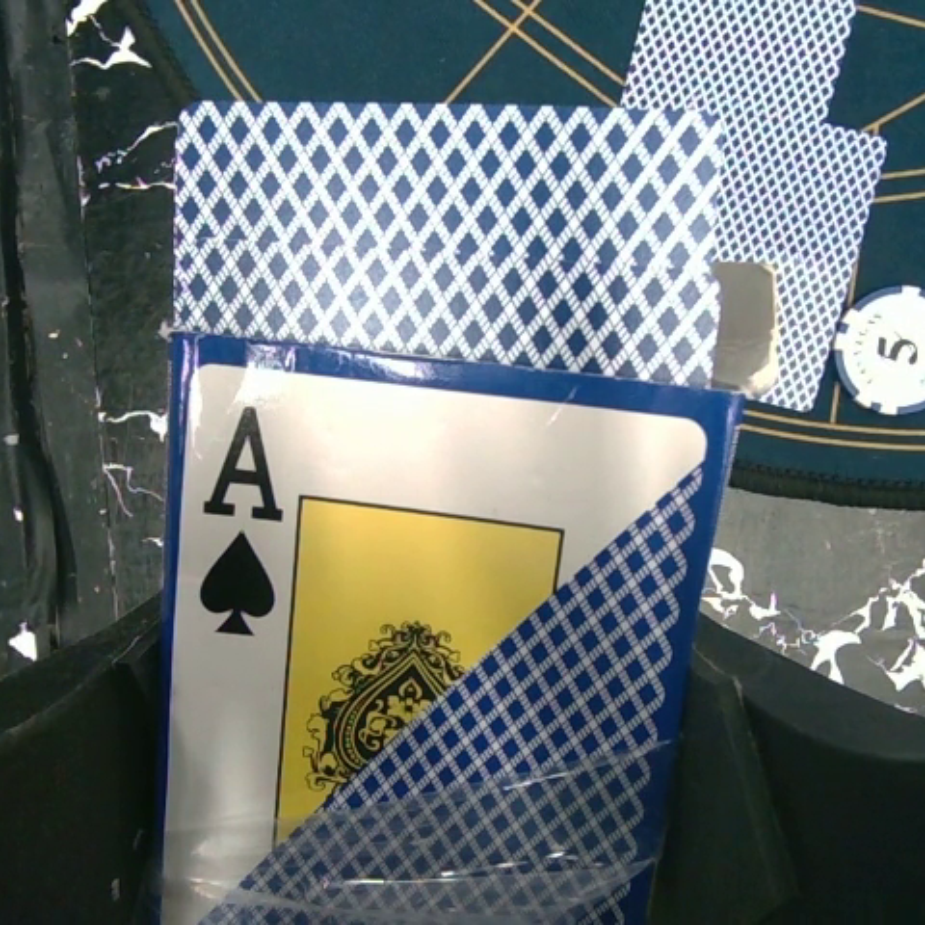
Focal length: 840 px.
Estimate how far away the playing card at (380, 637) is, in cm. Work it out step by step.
Physical size ≈ 6.1 cm
Edges: (167, 628), (687, 651)
Size in the image = √((687 - 167)² + (651 - 628)²) = 521 px
Distance from the camera = focal length × physical size / size in the image = 840 × 6.1 / 521 = 9.8 cm
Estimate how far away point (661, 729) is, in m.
0.096
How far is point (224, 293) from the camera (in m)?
0.098
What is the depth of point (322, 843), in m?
0.102
